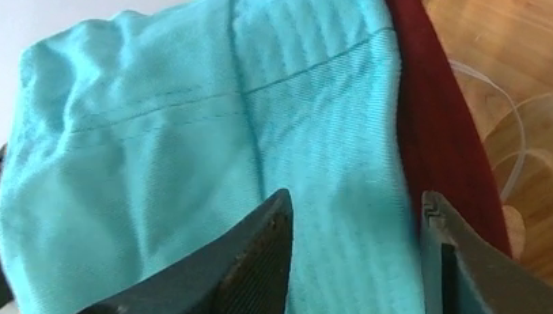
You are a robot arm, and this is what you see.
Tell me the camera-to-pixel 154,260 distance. 7.1 inches
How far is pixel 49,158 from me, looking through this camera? 7.3 inches
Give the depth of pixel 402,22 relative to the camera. 6.1 inches
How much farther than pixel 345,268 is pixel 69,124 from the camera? 1.1 inches
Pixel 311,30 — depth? 6.6 inches
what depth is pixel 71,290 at 7.3 inches
